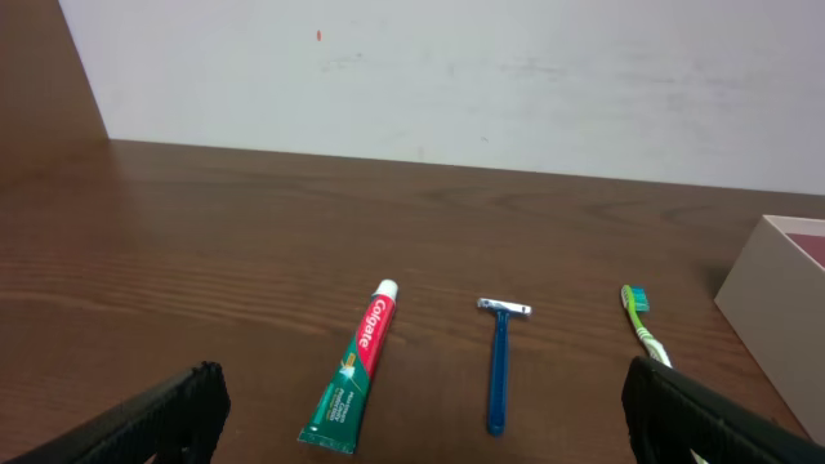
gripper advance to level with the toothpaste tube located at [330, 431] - 0.103 m
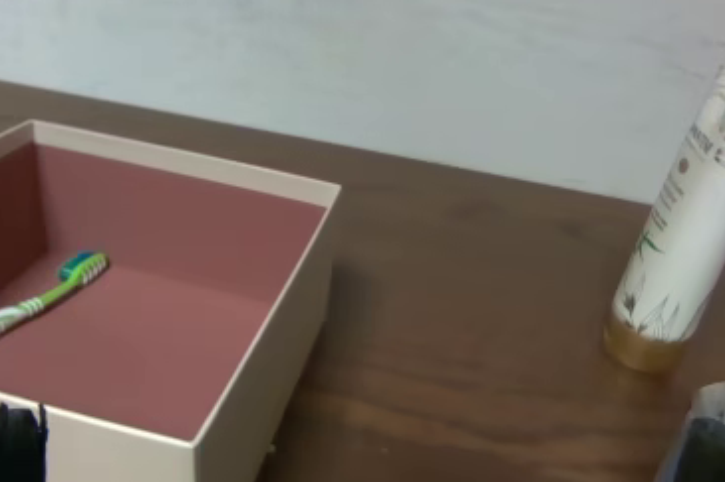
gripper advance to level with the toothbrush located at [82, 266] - 0.273 m
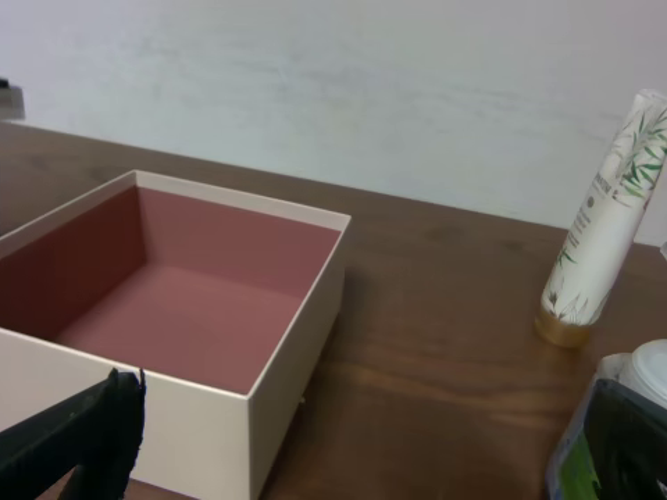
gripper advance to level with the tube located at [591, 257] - 0.232 m
